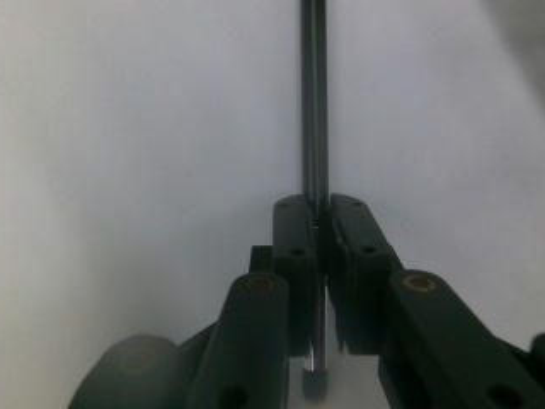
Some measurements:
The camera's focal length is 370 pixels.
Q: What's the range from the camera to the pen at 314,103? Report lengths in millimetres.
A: Somewhere near 106mm.
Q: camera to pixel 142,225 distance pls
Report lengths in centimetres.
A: 11.0cm or so.
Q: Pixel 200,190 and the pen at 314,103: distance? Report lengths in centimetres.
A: 4.2cm
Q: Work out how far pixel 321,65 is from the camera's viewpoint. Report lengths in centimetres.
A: Approximately 10.7cm.
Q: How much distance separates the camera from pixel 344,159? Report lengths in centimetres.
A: Somewhere near 10.7cm.
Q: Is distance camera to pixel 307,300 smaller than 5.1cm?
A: no
